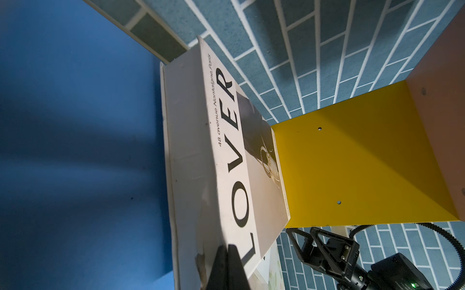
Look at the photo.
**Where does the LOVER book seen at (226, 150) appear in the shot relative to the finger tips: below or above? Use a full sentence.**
The LOVER book seen at (226, 150) appears above the finger tips in the shot.

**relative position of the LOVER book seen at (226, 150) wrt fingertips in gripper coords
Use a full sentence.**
My fingers reach the LOVER book seen at (226, 150) once I move 0.1 inches right, 1.4 inches up and 2.1 inches forward.

